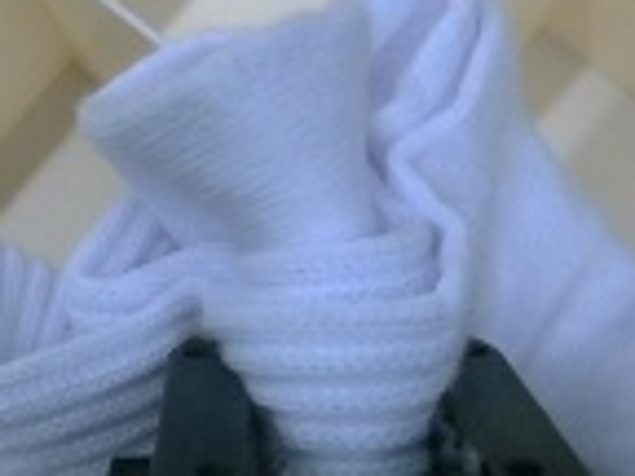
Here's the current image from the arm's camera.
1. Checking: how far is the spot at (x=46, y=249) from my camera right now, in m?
0.172 m
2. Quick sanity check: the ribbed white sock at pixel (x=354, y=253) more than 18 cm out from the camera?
no
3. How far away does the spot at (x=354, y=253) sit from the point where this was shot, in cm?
8.8 cm
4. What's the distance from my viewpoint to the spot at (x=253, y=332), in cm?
8.8 cm
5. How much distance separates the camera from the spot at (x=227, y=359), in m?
0.092 m
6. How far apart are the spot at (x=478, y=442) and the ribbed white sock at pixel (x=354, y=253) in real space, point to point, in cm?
2.1 cm
